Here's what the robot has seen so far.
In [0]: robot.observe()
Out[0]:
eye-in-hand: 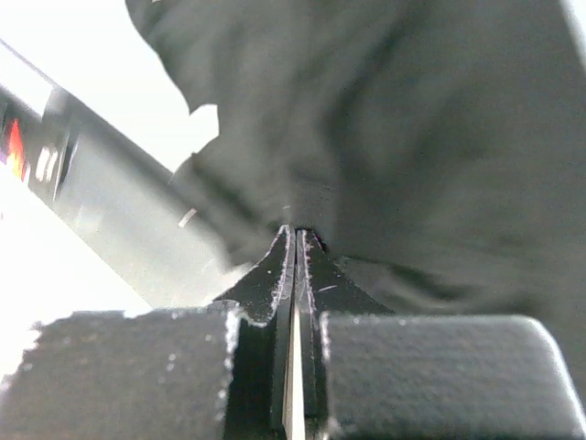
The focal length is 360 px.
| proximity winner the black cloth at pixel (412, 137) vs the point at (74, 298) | black cloth at pixel (412, 137) |
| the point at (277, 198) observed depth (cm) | 25 |
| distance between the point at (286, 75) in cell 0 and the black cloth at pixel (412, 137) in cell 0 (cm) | 9 |
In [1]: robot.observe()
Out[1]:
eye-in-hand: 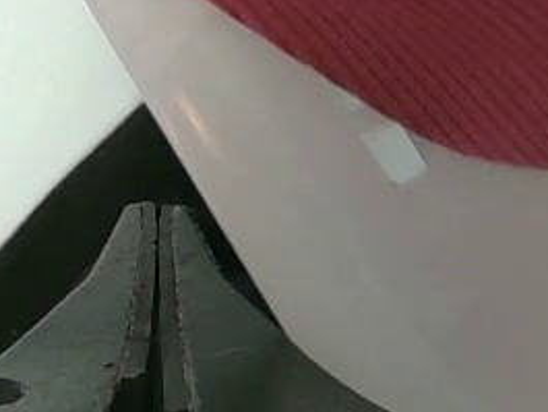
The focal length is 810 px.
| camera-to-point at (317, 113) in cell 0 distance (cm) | 22 |
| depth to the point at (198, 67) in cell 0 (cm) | 25 |
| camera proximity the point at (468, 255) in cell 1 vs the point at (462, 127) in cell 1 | point at (462, 127) in cell 1 |
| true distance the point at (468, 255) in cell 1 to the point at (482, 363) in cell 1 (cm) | 2 |
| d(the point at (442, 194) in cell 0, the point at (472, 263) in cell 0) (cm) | 4 |
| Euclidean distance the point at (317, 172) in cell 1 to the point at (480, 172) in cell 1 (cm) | 3 |
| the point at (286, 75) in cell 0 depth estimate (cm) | 22 |
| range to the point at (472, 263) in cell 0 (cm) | 21 |
